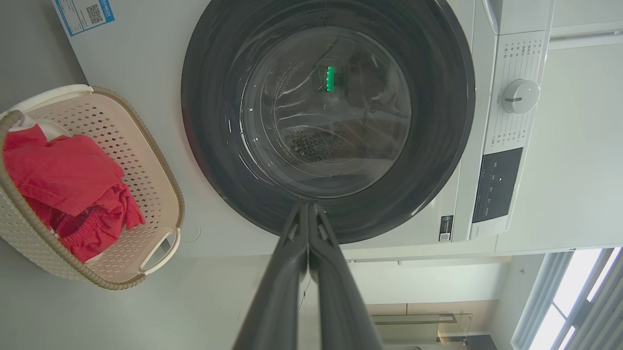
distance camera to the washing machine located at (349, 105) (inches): 16.9
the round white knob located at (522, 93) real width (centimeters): 5.3
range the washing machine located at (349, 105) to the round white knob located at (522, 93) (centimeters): 25.7
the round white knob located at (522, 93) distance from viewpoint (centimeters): 34.0
